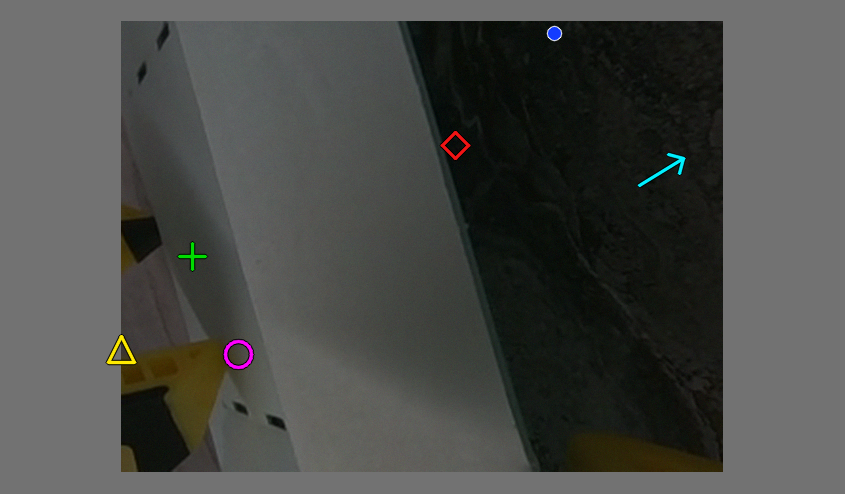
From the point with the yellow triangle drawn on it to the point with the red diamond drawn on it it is 49.6 centimeters.
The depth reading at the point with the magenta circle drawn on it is 28.7 centimeters.
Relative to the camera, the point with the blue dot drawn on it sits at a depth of 11.8 centimeters.
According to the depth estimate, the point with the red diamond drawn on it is 14.7 centimeters from the camera.
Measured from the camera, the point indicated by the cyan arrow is 10.5 centimeters away.
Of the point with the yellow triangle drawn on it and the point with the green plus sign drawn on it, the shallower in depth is the point with the green plus sign drawn on it.
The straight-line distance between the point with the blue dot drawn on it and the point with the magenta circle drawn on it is 20.7 centimeters.
